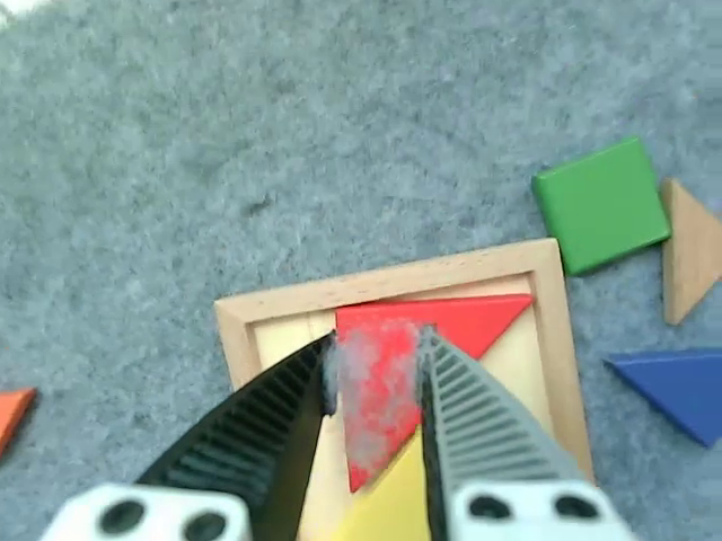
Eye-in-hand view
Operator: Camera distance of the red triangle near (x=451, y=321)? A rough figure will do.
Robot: Approx. 18 cm
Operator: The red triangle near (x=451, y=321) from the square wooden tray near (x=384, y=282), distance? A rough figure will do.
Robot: Approx. 3 cm
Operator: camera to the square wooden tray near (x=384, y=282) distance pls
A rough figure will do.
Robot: Approx. 18 cm
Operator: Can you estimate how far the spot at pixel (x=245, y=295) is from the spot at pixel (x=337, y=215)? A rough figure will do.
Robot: Approx. 4 cm
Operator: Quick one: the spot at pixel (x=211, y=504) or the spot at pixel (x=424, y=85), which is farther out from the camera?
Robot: The spot at pixel (x=424, y=85)
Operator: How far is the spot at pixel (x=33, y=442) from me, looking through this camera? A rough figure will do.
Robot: Approx. 20 cm
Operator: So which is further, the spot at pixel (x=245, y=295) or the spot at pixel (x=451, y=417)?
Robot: The spot at pixel (x=245, y=295)
